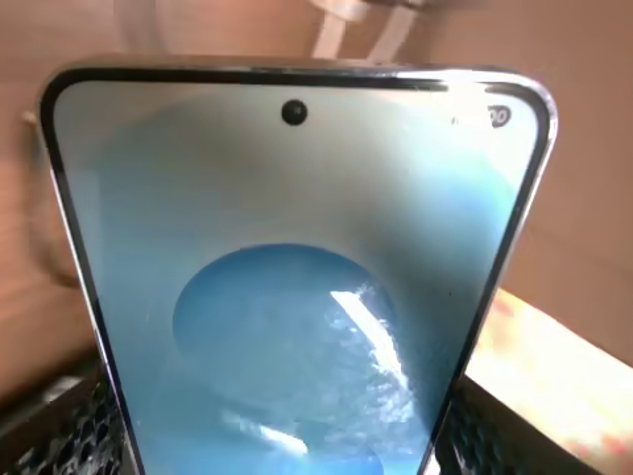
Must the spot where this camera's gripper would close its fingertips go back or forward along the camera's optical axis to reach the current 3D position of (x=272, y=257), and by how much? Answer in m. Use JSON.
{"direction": "back", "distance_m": 0.021}

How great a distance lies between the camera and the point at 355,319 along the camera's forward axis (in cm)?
8.1

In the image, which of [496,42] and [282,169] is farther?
[496,42]

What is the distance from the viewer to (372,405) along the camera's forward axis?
93 mm

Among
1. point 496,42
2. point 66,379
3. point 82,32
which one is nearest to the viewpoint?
point 82,32

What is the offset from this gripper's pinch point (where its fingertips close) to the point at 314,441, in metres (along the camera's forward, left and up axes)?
(0.004, -0.008, -0.013)

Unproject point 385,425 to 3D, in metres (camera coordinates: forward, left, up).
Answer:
(0.096, -0.015, -0.042)

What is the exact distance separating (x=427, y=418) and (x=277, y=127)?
0.071 meters

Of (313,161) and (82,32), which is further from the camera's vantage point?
(82,32)

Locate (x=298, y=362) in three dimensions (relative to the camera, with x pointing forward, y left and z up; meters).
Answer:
(0.086, 0.004, -0.025)

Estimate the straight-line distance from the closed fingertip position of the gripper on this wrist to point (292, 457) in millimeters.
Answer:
16

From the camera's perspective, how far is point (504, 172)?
6.8 centimetres

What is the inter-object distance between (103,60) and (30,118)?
8.68 inches

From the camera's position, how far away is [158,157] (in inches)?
2.51

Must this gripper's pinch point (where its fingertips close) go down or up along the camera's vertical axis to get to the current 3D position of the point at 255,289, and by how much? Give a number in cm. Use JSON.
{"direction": "up", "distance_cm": 2.5}

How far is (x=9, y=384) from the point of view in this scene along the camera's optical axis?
0.332 meters

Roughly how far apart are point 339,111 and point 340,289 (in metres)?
0.031

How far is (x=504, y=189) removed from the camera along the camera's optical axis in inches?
2.72

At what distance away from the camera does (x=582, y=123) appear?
0.692 meters

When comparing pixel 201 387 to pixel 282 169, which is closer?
pixel 282 169

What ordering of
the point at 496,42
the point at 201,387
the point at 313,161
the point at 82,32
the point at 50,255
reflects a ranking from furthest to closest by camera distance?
the point at 496,42
the point at 50,255
the point at 82,32
the point at 201,387
the point at 313,161

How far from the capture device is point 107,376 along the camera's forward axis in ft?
0.284

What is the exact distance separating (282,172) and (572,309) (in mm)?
871

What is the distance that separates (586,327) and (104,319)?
89.3 centimetres

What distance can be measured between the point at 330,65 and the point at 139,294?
2.00 inches

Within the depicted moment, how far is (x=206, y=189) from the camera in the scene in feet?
0.219

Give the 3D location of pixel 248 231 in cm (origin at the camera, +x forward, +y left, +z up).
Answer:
(7.1, 1.1, 0.1)
